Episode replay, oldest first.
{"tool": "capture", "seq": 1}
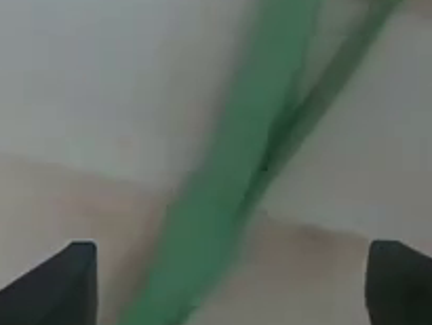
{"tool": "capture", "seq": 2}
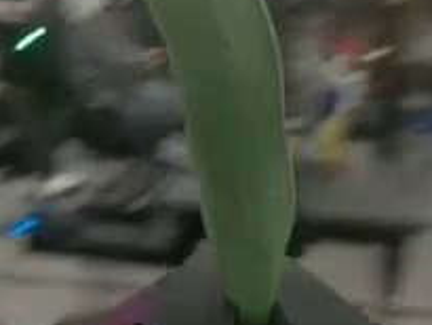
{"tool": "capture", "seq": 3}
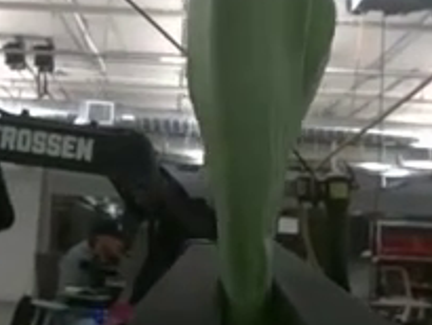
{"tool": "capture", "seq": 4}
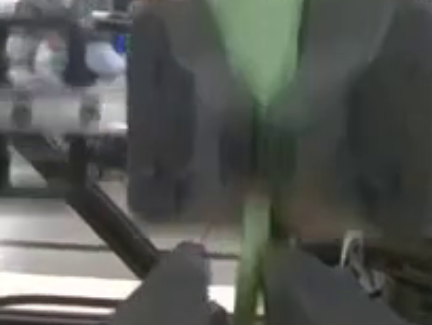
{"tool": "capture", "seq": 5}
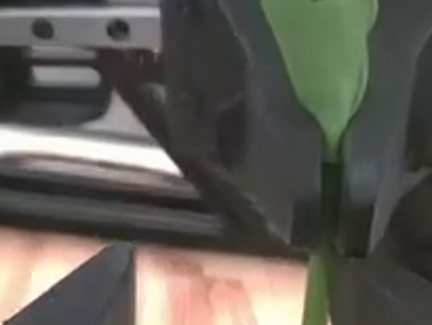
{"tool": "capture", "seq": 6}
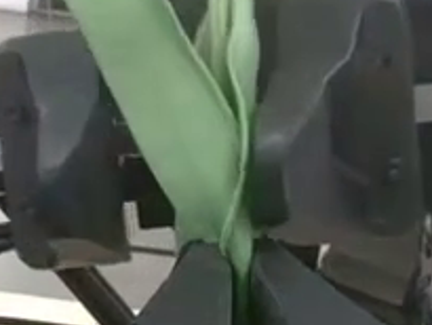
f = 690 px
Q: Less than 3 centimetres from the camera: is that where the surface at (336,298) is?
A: no
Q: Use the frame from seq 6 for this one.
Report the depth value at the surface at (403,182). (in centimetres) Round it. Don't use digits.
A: sixteen centimetres
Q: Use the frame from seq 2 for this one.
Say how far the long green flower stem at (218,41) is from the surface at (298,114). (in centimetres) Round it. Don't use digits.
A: one hundred forty-two centimetres
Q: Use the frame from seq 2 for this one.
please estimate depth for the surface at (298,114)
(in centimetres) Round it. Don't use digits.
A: one hundred forty-nine centimetres
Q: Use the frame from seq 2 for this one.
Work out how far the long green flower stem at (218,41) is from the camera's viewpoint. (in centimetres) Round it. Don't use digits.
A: eight centimetres
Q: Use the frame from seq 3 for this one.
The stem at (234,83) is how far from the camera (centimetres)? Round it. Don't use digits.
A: nine centimetres
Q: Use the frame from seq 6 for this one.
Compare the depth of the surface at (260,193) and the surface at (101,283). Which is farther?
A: the surface at (101,283)
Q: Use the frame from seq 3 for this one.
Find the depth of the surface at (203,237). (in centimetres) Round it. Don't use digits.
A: sixty centimetres
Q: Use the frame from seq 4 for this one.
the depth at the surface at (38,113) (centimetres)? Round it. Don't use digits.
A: nineteen centimetres
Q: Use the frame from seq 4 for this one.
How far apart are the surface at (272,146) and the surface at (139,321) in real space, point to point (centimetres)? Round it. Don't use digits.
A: five centimetres
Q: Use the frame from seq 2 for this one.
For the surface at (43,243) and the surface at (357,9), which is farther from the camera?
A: the surface at (357,9)
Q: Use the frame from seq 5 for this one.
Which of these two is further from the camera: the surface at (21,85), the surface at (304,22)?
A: the surface at (21,85)
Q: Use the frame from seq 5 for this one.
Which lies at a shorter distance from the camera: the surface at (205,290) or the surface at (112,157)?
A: the surface at (205,290)
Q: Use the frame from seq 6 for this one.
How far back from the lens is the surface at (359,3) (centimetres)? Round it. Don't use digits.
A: sixteen centimetres
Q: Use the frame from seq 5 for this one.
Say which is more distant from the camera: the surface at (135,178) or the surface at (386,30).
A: the surface at (135,178)
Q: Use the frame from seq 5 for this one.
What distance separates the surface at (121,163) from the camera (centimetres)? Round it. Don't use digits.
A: fifty-nine centimetres
